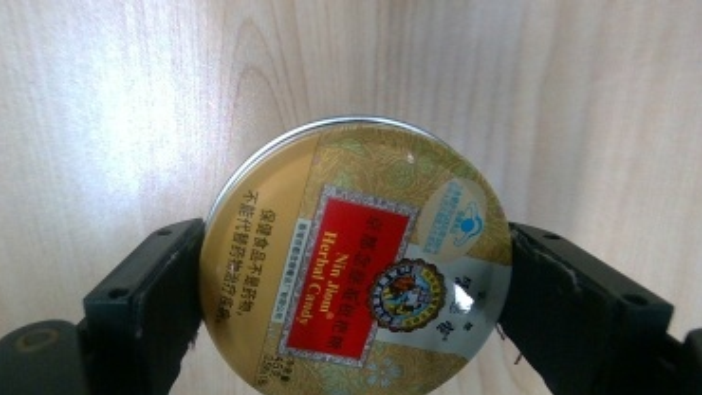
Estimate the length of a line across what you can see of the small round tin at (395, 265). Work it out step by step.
Real size ≈ 6.6 cm
Edges: (202, 265), (509, 265)
Apparent size = 509 - 202 = 307 px
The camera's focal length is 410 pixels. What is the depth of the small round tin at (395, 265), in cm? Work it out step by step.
Distance = focal length × real size / apparent size = 410 × 6.6 / 307 = 8.8 cm
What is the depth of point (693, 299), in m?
0.192
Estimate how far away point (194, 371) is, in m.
0.183
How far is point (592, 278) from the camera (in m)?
0.074
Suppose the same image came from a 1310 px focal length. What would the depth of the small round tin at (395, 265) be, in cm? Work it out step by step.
Distance = focal length × real size / apparent size = 1310 × 6.6 / 307 = 28.2 cm
